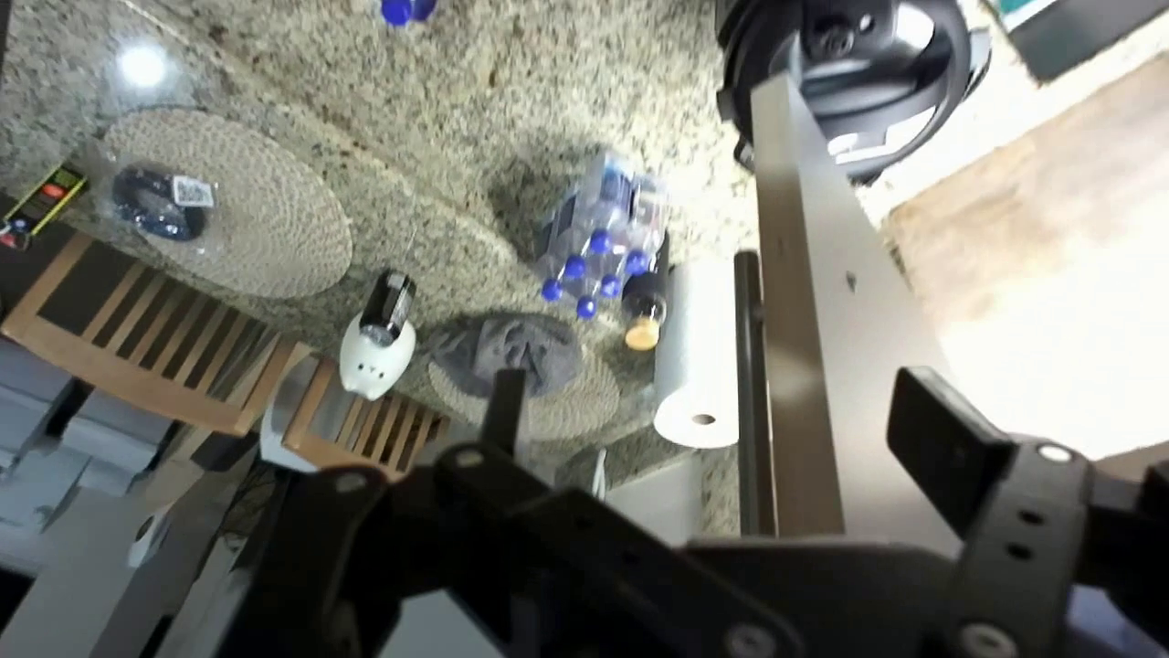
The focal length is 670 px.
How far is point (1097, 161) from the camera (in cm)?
85.0
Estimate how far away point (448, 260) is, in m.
1.083
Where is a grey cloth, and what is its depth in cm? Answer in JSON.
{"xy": [500, 341], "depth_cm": 115.2}
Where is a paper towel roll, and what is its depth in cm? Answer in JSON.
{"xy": [696, 382], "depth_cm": 102.9}
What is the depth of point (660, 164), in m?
1.030
